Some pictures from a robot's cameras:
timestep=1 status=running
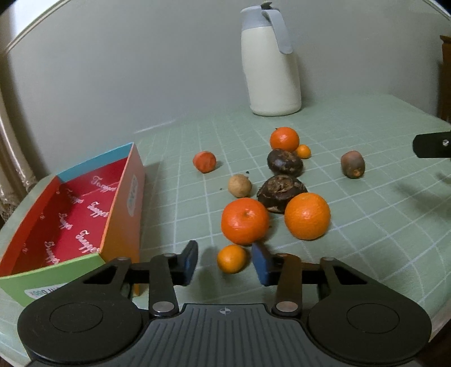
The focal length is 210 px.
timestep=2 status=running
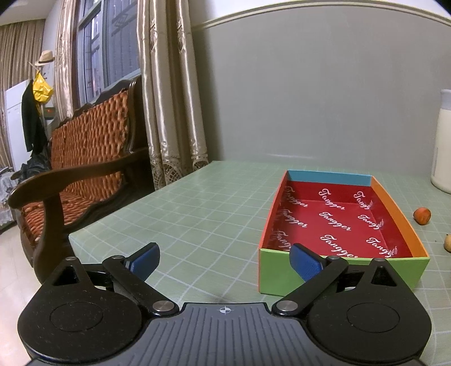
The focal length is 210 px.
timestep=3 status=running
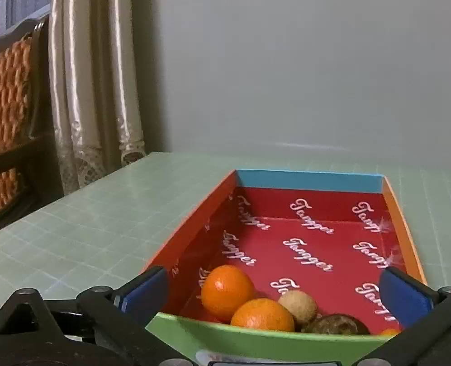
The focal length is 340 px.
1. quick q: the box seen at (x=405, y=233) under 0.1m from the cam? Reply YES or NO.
NO
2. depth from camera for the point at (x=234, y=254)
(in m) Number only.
0.317
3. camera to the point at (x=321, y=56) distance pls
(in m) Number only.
0.574
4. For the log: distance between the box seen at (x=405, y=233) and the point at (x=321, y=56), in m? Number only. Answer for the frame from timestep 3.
0.447
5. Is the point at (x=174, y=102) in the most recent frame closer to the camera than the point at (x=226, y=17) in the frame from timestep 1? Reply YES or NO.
NO
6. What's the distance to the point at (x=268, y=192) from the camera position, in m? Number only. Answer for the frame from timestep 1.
0.198
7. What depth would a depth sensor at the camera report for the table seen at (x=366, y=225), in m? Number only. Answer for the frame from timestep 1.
0.162
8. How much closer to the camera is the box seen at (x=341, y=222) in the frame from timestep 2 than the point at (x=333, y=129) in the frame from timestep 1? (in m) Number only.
0.056
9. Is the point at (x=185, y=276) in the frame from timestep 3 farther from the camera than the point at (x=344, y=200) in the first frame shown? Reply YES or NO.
YES
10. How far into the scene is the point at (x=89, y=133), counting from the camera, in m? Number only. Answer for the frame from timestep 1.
0.533
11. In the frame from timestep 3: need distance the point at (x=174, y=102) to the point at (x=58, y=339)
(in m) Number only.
0.727
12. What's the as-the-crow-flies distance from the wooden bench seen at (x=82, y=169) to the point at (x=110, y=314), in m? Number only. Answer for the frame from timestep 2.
0.657
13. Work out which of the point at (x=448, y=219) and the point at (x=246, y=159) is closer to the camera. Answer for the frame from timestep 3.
point at (x=448, y=219)
